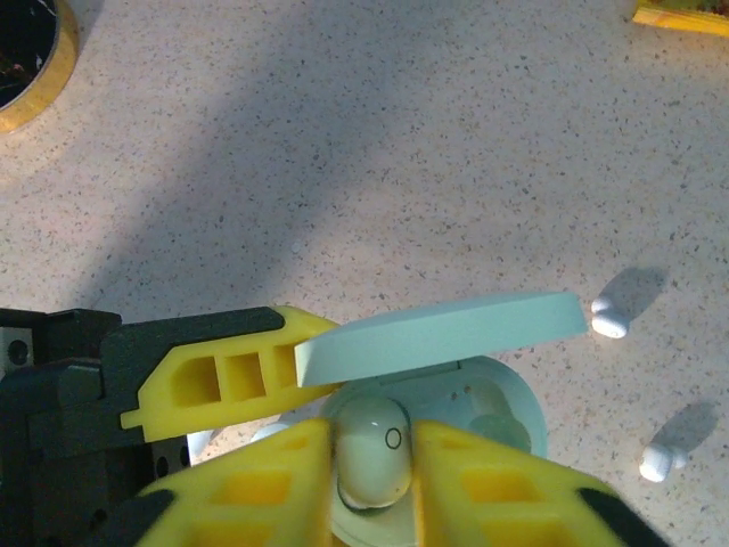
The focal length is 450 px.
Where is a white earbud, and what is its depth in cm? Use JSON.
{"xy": [370, 450], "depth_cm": 9.5}
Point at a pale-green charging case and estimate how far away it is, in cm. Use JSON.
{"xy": [507, 399], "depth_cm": 10.7}
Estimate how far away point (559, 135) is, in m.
0.314
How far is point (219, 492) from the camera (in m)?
0.068
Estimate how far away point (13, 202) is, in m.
0.368
